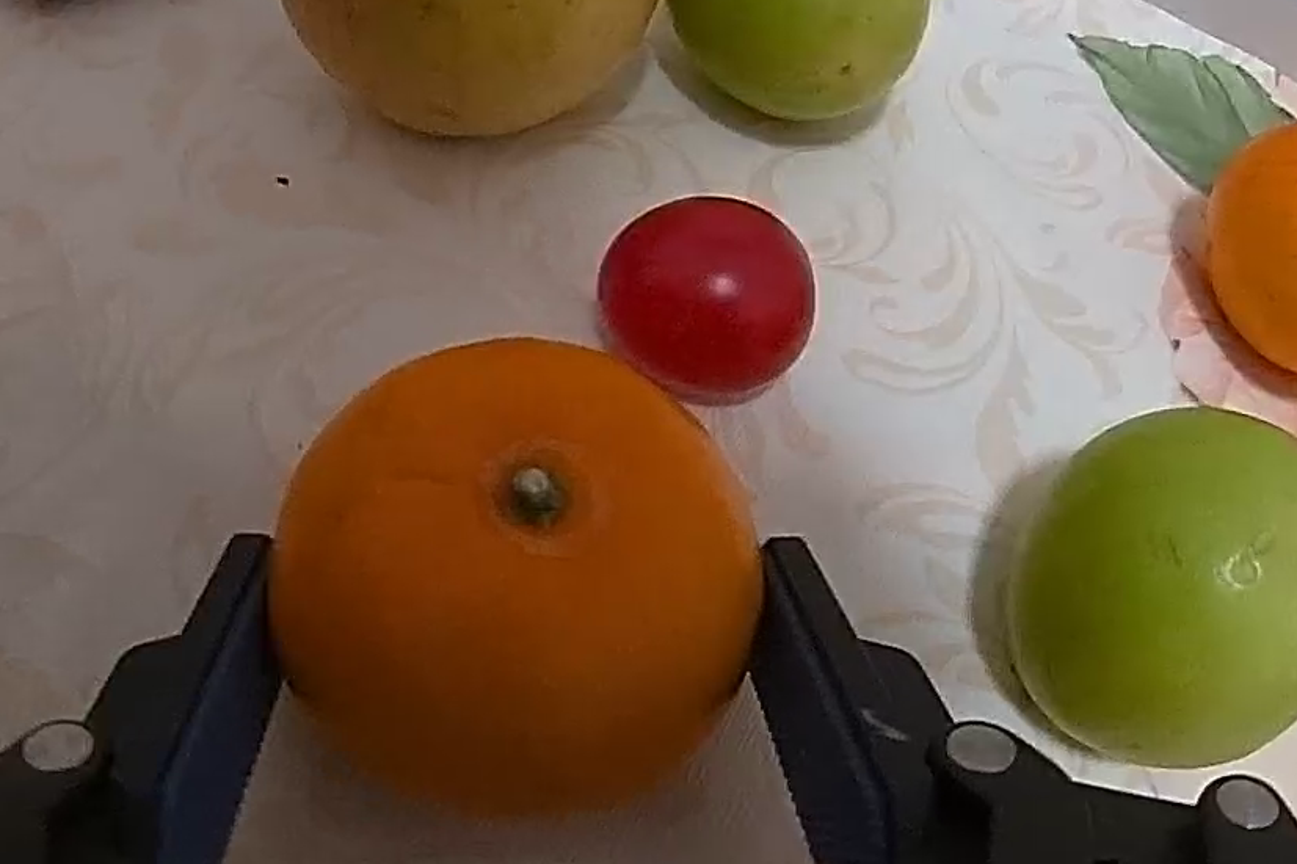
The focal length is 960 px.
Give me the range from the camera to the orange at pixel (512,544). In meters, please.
Looks like 0.092 m.
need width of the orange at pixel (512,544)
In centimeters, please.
Looks like 5.3 cm.
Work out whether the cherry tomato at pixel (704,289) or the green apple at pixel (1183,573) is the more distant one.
My answer is the cherry tomato.
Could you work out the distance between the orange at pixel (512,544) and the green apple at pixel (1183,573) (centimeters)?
They're about 8.0 cm apart.
